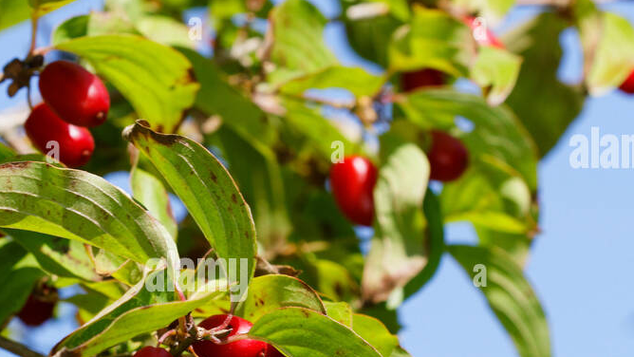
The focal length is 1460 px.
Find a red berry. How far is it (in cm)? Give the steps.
Location: (236, 346)
Opposite edges: (200, 324), (265, 355)
Size in pixels = √((265 - 200)² + (355 - 324)²) = 72 px
Real size ≈ 1.5 cm
Distance = focal length × real size / size in pixels = 1460 × 1.5 / 72 = 30.4 cm
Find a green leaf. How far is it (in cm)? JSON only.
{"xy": [59, 211], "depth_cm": 30.2}
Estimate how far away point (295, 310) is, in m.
0.30
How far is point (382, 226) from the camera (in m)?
0.39
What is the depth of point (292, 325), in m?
0.30
